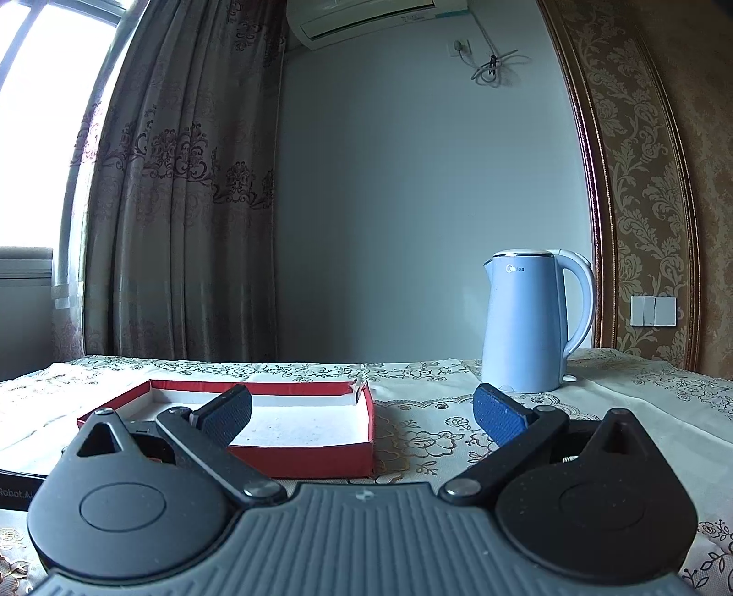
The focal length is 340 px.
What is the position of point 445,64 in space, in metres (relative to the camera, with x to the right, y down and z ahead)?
(0.328, -0.952, 1.085)

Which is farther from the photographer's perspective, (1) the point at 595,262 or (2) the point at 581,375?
(1) the point at 595,262

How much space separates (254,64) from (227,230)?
31.72 inches

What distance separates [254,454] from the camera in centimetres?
26.0

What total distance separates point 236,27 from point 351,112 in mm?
703

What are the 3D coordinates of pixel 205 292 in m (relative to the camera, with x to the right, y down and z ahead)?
(-0.519, -0.041, 1.044)

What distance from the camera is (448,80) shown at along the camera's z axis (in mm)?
1090

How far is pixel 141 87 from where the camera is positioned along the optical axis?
0.718m

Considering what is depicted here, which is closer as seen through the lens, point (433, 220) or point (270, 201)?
point (433, 220)

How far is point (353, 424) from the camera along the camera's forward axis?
1.285ft

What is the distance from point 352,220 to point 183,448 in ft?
4.187

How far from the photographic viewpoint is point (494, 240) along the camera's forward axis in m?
1.064

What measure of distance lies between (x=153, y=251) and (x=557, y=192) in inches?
50.14

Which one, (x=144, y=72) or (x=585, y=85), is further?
(x=585, y=85)

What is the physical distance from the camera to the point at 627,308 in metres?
0.796

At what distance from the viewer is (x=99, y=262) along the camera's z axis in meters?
0.698

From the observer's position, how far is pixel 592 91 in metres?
0.791

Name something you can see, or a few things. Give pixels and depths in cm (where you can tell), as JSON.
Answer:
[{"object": "light blue electric kettle", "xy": [532, 320], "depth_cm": 49.3}, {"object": "red box", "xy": [303, 447]}]
